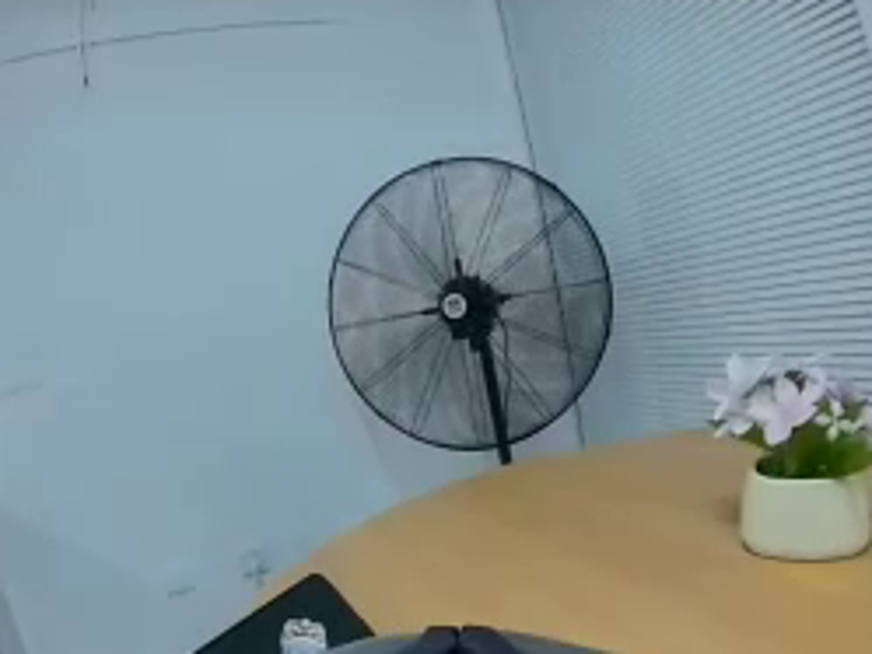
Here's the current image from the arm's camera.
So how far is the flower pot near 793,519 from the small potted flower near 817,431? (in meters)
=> 0.087 m or so.
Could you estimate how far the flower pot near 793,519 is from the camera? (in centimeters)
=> The flower pot near 793,519 sits about 42.1 cm away.
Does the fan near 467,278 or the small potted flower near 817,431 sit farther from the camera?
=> The fan is more distant.
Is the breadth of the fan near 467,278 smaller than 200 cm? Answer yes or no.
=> Yes
